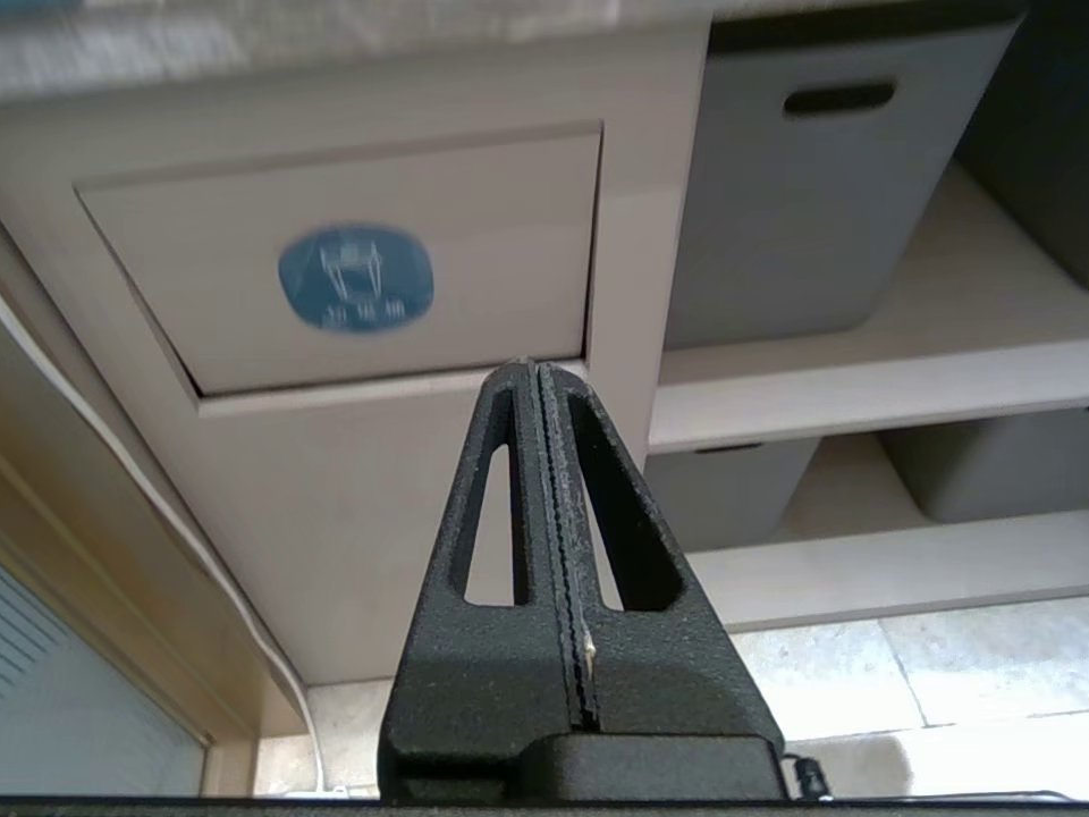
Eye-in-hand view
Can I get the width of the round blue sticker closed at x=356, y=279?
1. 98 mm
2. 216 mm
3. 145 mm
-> 1
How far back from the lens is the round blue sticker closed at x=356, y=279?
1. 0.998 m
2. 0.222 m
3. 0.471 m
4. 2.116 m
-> 3
